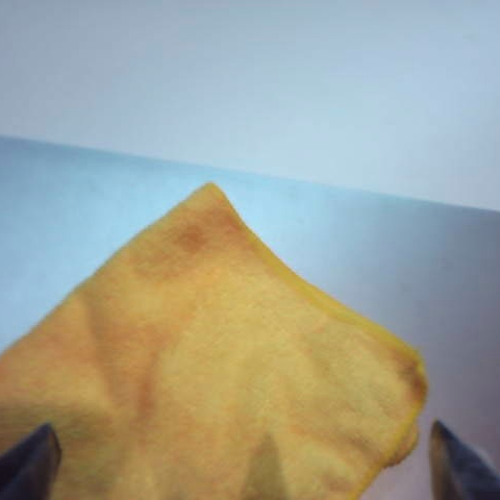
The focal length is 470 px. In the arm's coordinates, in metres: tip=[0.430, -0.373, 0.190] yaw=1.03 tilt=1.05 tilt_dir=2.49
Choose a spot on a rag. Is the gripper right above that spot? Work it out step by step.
Rag: pixel (196, 358)
Going straight down, the gripper lands at: (210, 482)
Error right in the picture ≈ -0.011 m
Error up in the picture ≈ 0.046 m
Picture right, in the arm's axes = (cos(yaw), sin(yaw)) = (cos(1.03), sin(1.03)) = (0.515, 0.857)
Picture up, in the arm's axes = (-sin(yaw), cos(yaw)) = (-0.857, 0.515)
Move = error right · picture right + error up · picture up = -0.011 · (0.515, 0.857) + 0.046 · (-0.857, 0.515) = (-0.045, 0.014) m
Target = tip + move = (0.430, -0.373) + (-0.045, 0.014) = (0.385, -0.359) m
Length of the move = √((-0.045)² + 0.014²) = 0.047 m
Lined up (within 0.02 m)? 0.047 ≥ 0.02, so no
